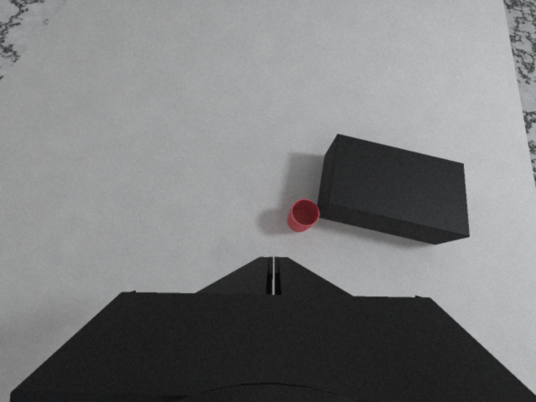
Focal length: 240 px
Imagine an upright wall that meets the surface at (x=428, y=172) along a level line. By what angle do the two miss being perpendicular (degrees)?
0°
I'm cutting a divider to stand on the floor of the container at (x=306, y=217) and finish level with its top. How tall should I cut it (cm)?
3cm
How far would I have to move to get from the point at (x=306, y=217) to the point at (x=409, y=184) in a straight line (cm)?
13cm
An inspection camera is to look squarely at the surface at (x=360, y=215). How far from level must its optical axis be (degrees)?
1°
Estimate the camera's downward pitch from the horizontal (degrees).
70°
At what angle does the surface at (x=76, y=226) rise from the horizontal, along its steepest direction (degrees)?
0°
